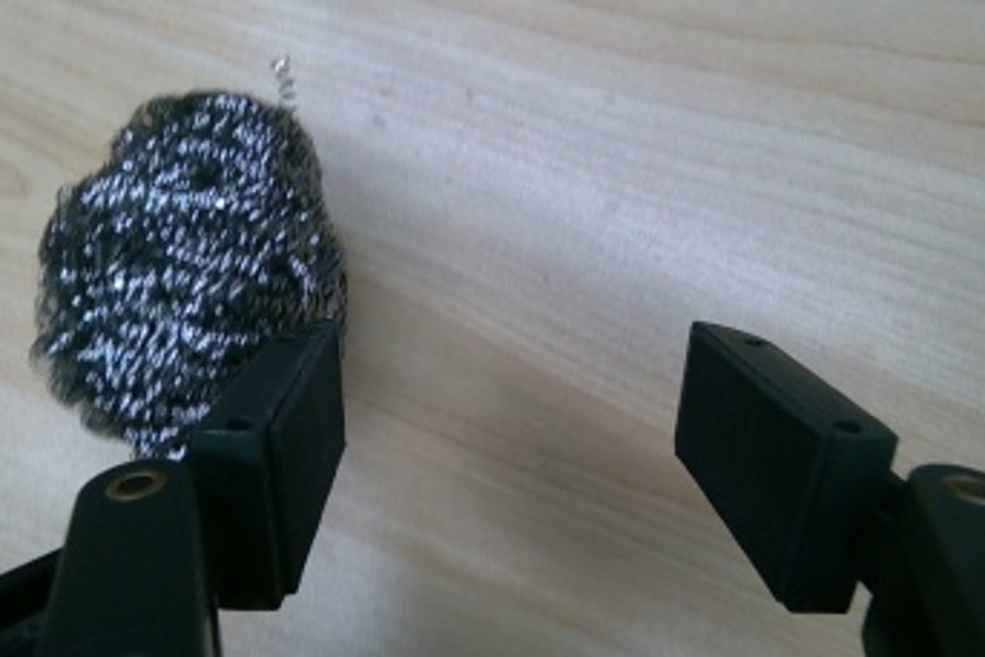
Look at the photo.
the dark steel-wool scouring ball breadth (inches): 1.6
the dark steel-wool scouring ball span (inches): 2.3
